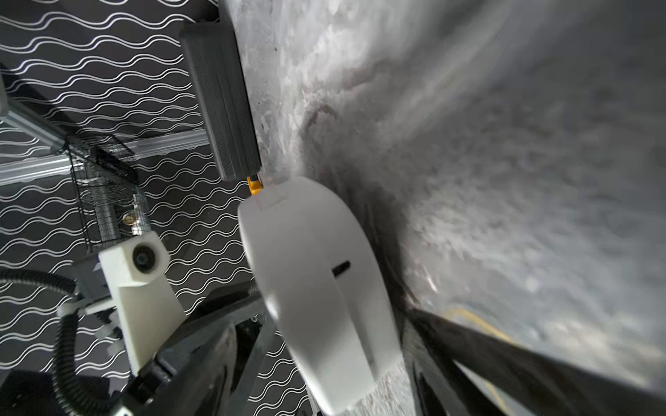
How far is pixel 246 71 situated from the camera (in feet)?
0.92

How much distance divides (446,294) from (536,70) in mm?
57

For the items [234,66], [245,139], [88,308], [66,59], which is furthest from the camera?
[66,59]

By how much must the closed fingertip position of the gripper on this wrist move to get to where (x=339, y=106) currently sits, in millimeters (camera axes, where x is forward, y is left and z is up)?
(6, -6, 90)

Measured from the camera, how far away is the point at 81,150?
0.55m

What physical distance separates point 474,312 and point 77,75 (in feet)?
2.25

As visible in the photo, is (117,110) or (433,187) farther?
(117,110)

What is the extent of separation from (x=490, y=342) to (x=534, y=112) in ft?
0.17

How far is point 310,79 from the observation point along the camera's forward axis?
0.394 ft

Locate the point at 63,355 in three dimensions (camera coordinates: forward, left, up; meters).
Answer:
(0.180, 0.201, -0.110)

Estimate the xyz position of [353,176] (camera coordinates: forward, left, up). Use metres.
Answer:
(0.106, -0.014, 0.012)

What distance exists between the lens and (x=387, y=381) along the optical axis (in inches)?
5.18

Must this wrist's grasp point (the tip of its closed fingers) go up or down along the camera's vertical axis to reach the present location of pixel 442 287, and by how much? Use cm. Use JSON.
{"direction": "up", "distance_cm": 2.6}

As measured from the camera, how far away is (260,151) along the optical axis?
0.35 metres

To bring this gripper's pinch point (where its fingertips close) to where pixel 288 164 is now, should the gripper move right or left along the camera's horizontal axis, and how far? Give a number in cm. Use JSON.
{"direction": "left", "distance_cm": 3.2}

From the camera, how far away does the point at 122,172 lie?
60.2 centimetres

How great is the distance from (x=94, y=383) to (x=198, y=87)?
0.29m

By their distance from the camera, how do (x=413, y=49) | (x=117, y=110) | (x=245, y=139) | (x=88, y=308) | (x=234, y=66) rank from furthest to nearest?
1. (x=117, y=110)
2. (x=245, y=139)
3. (x=234, y=66)
4. (x=88, y=308)
5. (x=413, y=49)

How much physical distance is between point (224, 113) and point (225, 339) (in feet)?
0.96

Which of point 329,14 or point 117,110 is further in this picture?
point 117,110

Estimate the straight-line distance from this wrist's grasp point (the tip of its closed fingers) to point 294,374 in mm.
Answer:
770

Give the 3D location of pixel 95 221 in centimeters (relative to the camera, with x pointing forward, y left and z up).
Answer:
(64.2, 62.9, -4.7)

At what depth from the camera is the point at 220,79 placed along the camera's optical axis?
29.5cm

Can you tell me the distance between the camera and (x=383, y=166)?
83 mm

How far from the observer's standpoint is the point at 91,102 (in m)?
0.51

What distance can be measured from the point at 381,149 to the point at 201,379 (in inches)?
3.54

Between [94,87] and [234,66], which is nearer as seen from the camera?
[234,66]
